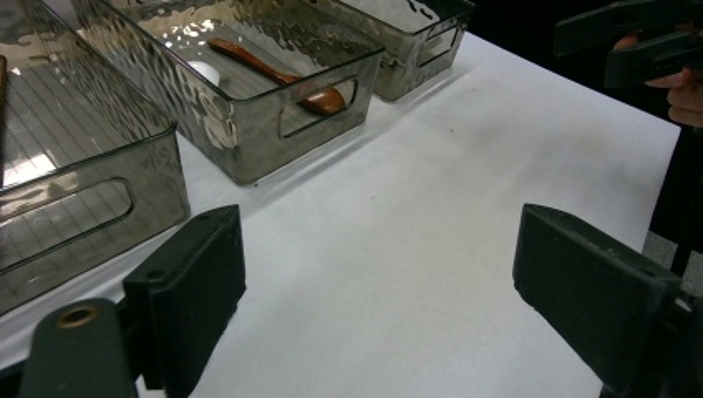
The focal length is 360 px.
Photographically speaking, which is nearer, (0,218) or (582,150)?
(0,218)

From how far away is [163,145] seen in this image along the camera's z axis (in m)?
0.19

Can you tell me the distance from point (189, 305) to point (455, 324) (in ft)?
0.64

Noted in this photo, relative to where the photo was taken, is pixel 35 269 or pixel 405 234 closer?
pixel 35 269

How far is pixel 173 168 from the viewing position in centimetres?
20.9

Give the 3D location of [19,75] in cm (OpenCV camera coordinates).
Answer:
(-29.2, -10.9, 31.5)

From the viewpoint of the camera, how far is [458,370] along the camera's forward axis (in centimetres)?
21.0

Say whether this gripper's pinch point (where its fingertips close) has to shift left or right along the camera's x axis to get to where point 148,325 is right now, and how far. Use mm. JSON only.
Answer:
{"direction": "left", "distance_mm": 47}

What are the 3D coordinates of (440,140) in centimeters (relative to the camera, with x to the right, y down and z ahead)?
(8.9, -6.0, 36.0)

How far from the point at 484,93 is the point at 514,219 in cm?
20.5

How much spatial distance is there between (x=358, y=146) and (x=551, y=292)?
0.859 feet

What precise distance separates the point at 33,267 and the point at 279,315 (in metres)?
0.13

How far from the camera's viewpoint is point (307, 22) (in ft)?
1.14

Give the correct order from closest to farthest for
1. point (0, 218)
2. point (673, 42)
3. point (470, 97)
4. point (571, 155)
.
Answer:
point (0, 218), point (673, 42), point (571, 155), point (470, 97)

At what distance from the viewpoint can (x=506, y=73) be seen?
0.49 meters

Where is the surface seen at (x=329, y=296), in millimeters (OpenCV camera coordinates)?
(-14, 61, 227)

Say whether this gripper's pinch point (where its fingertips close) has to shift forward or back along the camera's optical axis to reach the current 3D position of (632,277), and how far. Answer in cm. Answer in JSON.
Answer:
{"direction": "back", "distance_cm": 5.2}

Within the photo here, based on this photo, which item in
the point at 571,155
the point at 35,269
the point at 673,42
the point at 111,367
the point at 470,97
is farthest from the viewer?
the point at 470,97

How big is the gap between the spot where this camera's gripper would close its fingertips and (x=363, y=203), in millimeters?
172

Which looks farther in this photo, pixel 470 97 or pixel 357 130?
pixel 470 97

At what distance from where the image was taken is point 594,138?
0.42 meters

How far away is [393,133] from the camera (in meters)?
0.35

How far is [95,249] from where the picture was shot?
0.659 ft

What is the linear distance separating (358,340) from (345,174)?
139 millimetres

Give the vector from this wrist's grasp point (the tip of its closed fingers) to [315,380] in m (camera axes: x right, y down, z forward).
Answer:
(-0.028, 0.090, 0.080)

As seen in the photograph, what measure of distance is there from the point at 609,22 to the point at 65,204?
40.8 centimetres

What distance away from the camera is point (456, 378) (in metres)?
0.21
